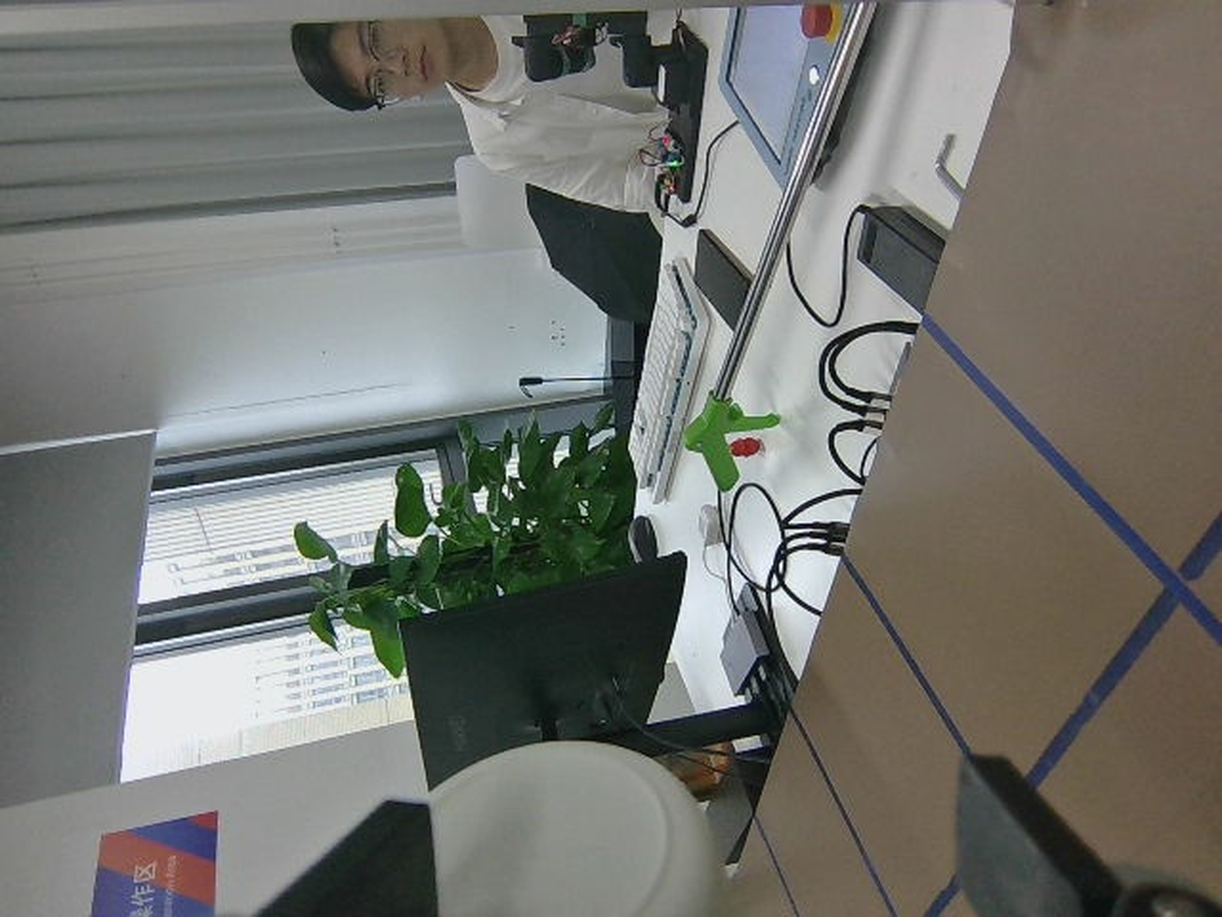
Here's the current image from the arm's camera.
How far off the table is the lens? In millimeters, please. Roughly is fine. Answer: 354
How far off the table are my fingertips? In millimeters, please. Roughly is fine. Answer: 314
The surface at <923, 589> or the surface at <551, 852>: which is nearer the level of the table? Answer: surface at <923, 589>
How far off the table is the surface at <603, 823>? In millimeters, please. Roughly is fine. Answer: 331
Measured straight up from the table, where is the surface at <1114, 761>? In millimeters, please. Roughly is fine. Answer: 0
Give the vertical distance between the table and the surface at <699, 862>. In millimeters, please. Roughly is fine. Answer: 318
